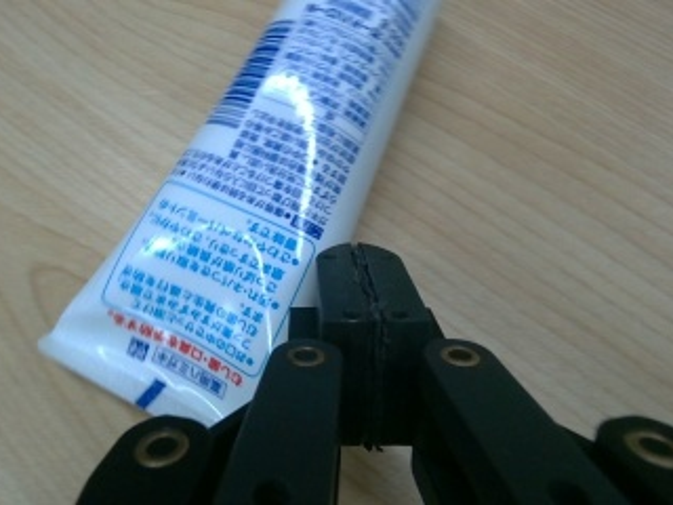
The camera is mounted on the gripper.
**What's the z-distance of the spot at pixel (114, 211) from the camera? Measure in centimeters.**
12.5 cm.

**When you look at this picture and think about how far things are from the camera, which would you say is nearer, the tube located at (270, 179) or the spot at pixel (165, 72)?**
The tube located at (270, 179).

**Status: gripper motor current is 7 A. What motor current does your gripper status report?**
The gripper motor current is reported as 7 A.

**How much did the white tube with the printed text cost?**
I can't tell from the photo how much the tube cost.

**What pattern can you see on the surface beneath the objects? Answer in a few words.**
Light wood grain

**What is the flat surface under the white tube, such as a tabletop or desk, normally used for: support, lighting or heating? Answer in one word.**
Support

**The spot at pixel (154, 356) closer than the spot at pixel (106, 30)?**
Yes.

